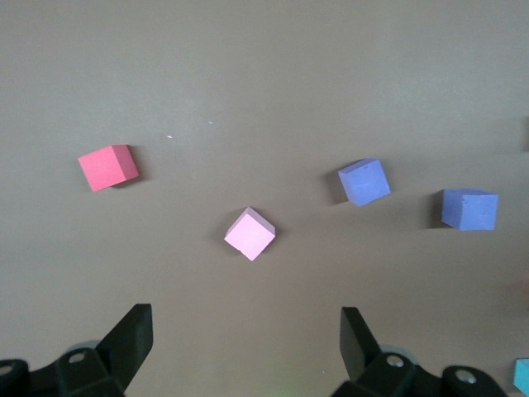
- If someone meant to list the light blue block at column 364, row 181 and the pink block at column 252, row 231 from left to right but mistakenly went right to left, which would they name first, the light blue block at column 364, row 181 or the pink block at column 252, row 231?
= the light blue block
- Taking error as where the robot ended minus where it should be, in image x increasing rightward: if it should be at the pink block at column 252, row 231 but ended at the light blue block at column 364, row 181, is the error negative or positive?
= positive
